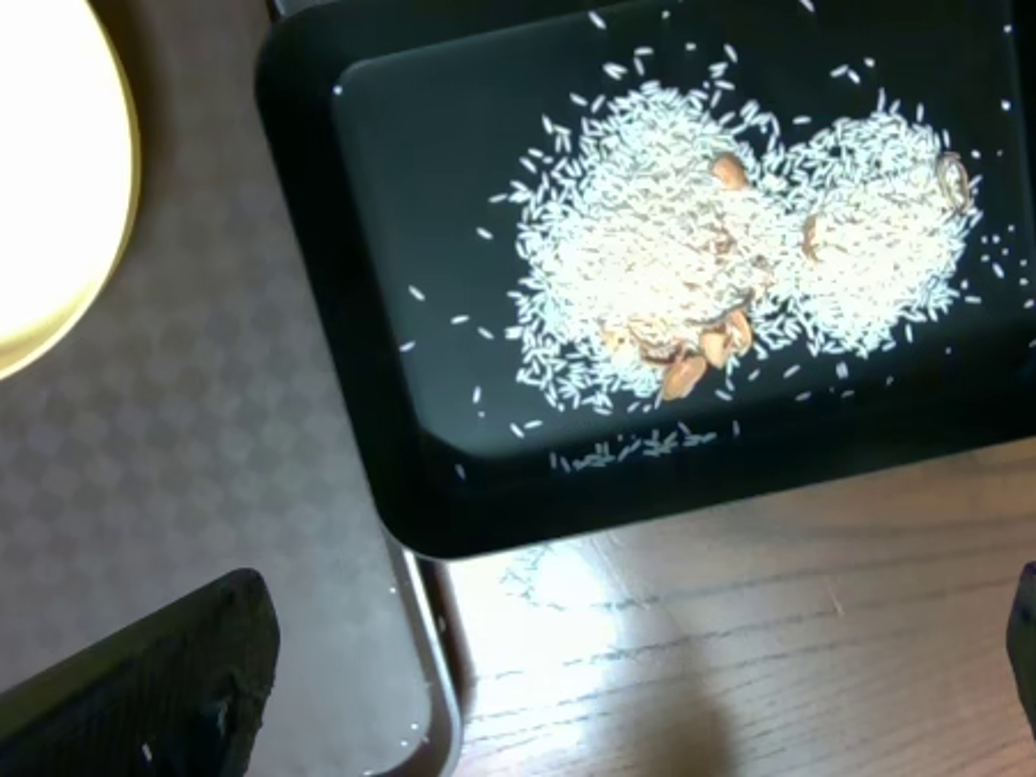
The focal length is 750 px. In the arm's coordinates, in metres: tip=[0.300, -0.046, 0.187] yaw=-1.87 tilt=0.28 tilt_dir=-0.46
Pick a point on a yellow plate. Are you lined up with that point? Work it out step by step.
Yellow plate: pixel (19, 141)
Where the gripper would land: (605, 373)
Offset right in the image ≈ -0.210 m
Offset up in the image ≈ 0.084 m
Image right, in the arm's axes = (cos(yaw), sin(yaw)) = (cos(-1.87), sin(-1.87)) = (-0.295, -0.956)
Image up, in the arm's axes = (-sin(yaw), cos(yaw)) = (0.956, -0.295)
Move = offset right × image right + offset up × image up = -0.210 × (-0.295, -0.956) + 0.084 × (0.956, -0.295) = (0.142, 0.176) m
Target = tip + move = (0.300, -0.046) + (0.142, 0.176) = (0.442, 0.130) m
Length of the move = √(0.142² + 0.176²) = 0.226 m
Lined up (within 0.02 m)? 0.226 ≥ 0.02, so no
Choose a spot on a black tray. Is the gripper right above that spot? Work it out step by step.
Black tray: pixel (462, 49)
Where the gripper would land: (605, 373)
Offset right in the image ≈ -0.052 m
Offset up in the image ≈ 0.118 m
Image right, in the arm's axes = (cos(yaw), sin(yaw)) = (cos(-1.87), sin(-1.87)) = (-0.295, -0.956)
Image up, in the arm's axes = (-sin(yaw), cos(yaw)) = (0.956, -0.295)
Move = offset right × image right + offset up × image up = -0.052 × (-0.295, -0.956) + 0.118 × (0.956, -0.295) = (0.128, 0.015) m
Target = tip + move = (0.300, -0.046) + (0.128, 0.015) = (0.428, -0.031) m
Length of the move = √(0.128² + 0.015²) = 0.129 m
Lined up (within 0.02 m)? 0.129 ≥ 0.02, so no
